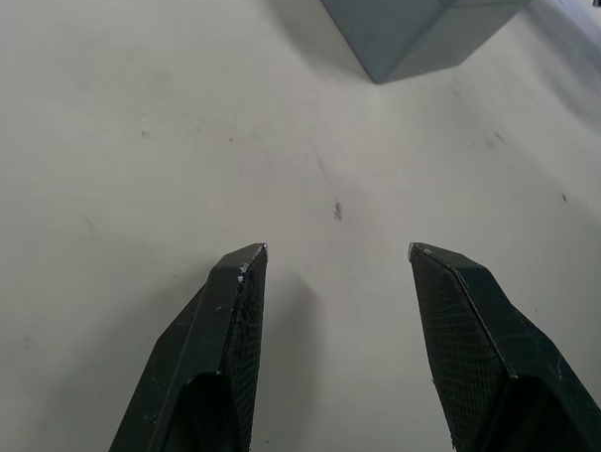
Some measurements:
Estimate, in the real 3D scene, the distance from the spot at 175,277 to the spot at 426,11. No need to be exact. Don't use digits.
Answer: One hundred twenty-nine millimetres.
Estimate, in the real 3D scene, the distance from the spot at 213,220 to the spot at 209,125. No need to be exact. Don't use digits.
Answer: Thirty-three millimetres.
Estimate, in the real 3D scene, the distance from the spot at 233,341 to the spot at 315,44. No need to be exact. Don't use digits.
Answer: One hundred thirty-six millimetres.
